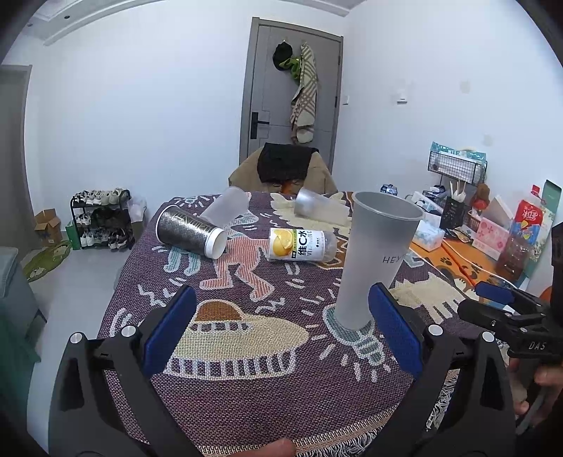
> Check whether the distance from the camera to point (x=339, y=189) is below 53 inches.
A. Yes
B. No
B. No
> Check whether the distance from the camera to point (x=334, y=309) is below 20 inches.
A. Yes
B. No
A. Yes
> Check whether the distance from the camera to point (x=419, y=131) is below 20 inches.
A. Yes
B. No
B. No
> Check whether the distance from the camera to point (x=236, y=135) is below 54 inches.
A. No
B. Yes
A. No
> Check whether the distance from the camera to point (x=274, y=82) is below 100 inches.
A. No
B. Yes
B. Yes
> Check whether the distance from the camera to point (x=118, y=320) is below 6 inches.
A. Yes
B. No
B. No
